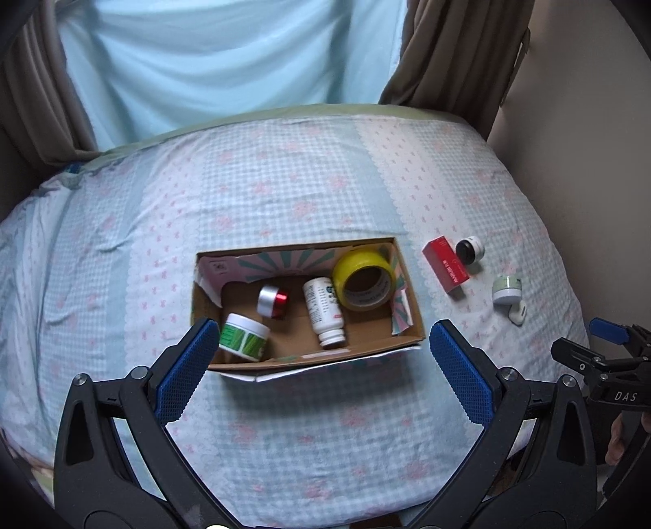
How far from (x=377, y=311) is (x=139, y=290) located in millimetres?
462

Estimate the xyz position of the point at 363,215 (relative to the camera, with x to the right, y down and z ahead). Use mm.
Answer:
(76, -70, 507)

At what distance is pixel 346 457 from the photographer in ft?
0.946

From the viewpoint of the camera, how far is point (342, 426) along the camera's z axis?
0.317m

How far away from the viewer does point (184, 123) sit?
81.2 centimetres

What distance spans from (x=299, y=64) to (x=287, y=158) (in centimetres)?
49.1

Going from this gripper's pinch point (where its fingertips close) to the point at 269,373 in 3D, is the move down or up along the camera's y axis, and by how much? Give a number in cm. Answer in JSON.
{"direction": "down", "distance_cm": 12.0}

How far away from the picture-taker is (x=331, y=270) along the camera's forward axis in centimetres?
41.6

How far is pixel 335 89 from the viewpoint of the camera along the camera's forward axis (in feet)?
2.826

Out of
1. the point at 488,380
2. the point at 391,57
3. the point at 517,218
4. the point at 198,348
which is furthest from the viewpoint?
the point at 391,57

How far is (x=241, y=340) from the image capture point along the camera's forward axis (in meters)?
0.312

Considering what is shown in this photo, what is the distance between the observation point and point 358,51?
28.34 inches

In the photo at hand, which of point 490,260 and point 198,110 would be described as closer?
point 490,260

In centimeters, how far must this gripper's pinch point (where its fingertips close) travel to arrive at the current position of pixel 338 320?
24.6

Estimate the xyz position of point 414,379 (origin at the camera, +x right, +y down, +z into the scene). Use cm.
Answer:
(14.8, 21.7, 36.0)

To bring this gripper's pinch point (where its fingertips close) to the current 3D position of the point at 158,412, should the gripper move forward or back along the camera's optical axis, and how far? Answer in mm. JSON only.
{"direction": "back", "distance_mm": 77}

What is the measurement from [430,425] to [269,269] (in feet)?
1.260

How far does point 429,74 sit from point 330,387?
912 millimetres

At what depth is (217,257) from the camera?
0.351 metres

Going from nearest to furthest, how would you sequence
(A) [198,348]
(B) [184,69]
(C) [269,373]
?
(A) [198,348] < (C) [269,373] < (B) [184,69]

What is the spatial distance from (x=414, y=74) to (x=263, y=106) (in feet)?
1.910

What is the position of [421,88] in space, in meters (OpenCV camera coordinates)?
(0.329, -0.559, 0.695)

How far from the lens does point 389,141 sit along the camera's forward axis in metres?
0.630

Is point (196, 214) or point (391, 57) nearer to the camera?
point (196, 214)

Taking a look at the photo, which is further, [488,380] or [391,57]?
[391,57]

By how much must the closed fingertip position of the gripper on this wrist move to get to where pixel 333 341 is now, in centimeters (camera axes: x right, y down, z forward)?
(1.0, 10.0, 22.1)

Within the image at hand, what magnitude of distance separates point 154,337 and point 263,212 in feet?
1.085
